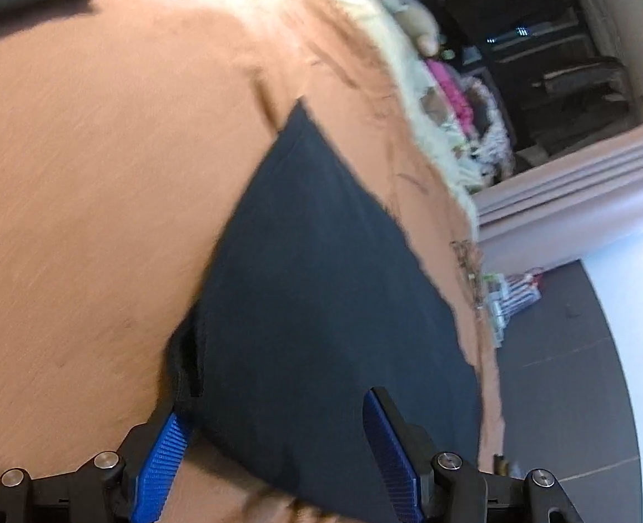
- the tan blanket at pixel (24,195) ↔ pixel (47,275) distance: 3 cm
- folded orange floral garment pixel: folded orange floral garment not visible
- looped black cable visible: NO
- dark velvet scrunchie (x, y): no dark velvet scrunchie in view
